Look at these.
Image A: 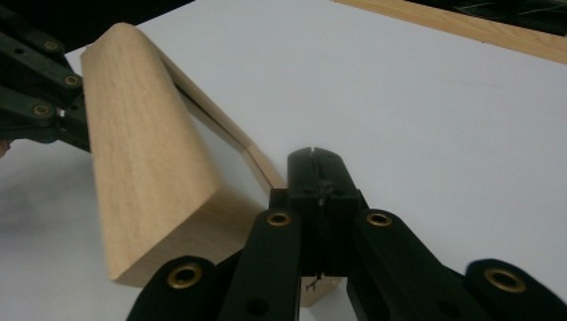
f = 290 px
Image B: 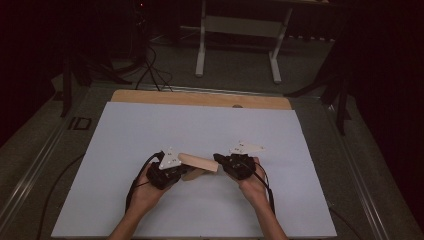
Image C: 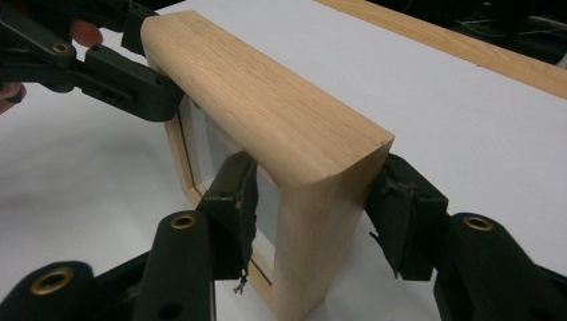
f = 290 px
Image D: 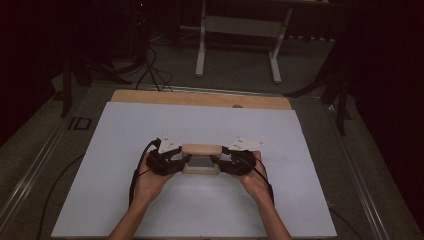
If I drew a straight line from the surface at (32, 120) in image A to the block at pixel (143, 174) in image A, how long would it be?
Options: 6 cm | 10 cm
10 cm

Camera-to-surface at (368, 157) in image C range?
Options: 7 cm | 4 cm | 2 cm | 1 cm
7 cm

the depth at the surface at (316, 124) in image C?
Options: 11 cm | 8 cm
8 cm

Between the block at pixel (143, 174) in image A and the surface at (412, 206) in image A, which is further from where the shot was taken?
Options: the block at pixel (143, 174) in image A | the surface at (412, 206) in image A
the surface at (412, 206) in image A

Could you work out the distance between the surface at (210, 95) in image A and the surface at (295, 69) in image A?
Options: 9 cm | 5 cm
9 cm

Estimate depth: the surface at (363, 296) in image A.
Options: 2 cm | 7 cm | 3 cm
7 cm

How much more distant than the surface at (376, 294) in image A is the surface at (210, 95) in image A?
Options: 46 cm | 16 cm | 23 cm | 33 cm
23 cm

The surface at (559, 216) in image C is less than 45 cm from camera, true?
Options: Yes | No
Yes

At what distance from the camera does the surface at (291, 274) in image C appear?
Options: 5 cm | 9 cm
9 cm

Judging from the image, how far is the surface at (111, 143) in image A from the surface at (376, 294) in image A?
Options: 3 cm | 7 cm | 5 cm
7 cm

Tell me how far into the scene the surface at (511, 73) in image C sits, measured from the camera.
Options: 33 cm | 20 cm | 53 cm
33 cm

